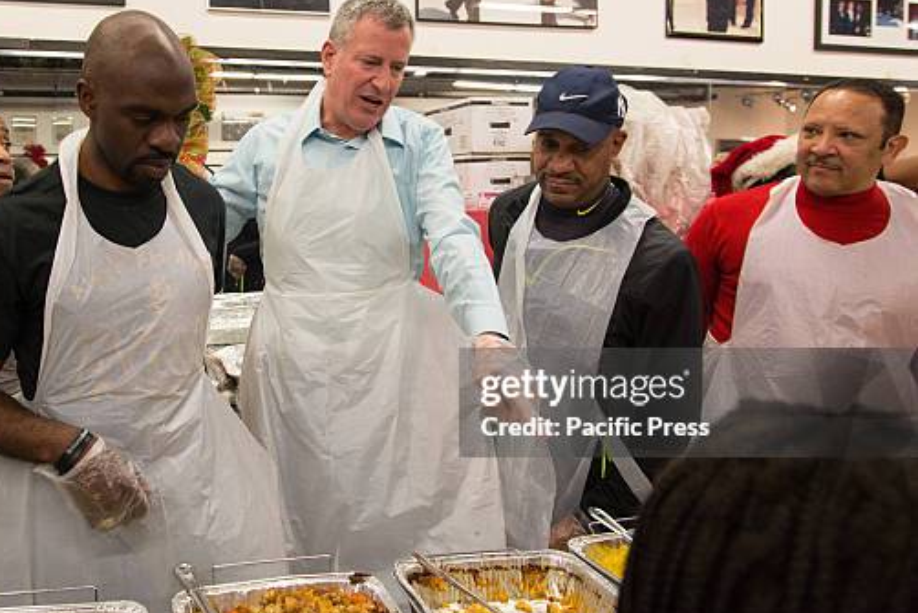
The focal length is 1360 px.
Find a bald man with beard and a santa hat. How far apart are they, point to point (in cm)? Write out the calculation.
Bald man with beard: at (105, 352), depth ≈ 219.7 cm
Santa hat: at (754, 165), depth ≈ 343.3 cm
Offset across the image ≈ 146.9 cm
Depth offset = 343.3 - 219.7 = 123.6 cm
Straight-line distance = sqrt(offset across the image^2 + depth offset^2) = sqrt(146.9^2 + 123.6^2) = 192.0 cm
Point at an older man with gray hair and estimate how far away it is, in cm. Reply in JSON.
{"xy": [362, 306], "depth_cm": 267.5}
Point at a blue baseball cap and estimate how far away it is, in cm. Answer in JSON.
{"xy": [580, 105], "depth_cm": 277.4}
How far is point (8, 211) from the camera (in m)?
2.157
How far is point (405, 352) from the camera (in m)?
2.660
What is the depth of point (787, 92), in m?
4.857
